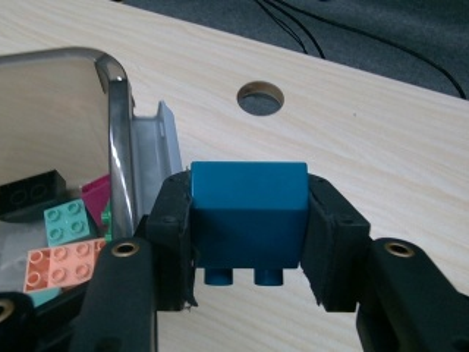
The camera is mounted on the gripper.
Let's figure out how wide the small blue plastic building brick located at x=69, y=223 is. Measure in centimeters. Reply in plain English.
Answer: The real width of the small blue plastic building brick located at x=69, y=223 is roughly 3.4 centimeters.
